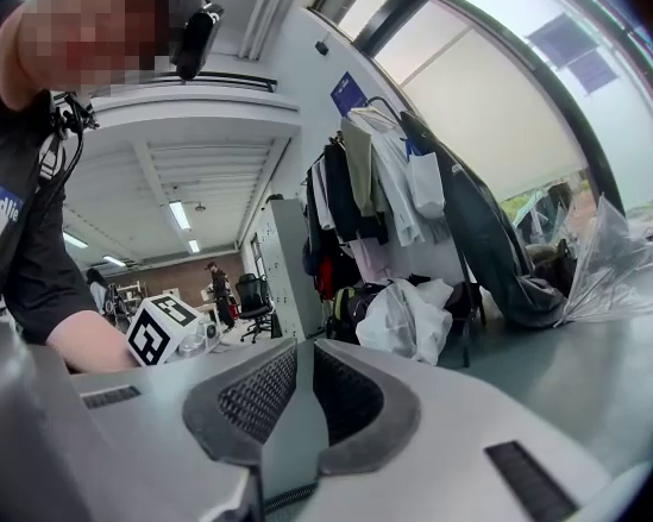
Q1. Is the spot at (384, 295) farther from the camera than the spot at (296, 201), or is it the other way around? Tell me briefly.
A1. The spot at (296, 201) is further away.

Q2. Is the spot at (292, 299) farther from the camera than the spot at (332, 120), or is it the other way around? Tell me briefly.
A2. The spot at (292, 299) is further away.

Q3. Is the spot at (270, 127) farther from the camera than the spot at (388, 130), or is it the other way around? Tell me briefly.
A3. The spot at (270, 127) is further away.

Q4. the depth at the spot at (223, 297)? Tell me briefly.
A4. Somewhere near 3.87 m.

Q5. Between the spot at (292, 299) and the spot at (388, 130), what's the distance? Tell me briefly.
A5. Close to 1.84 m.

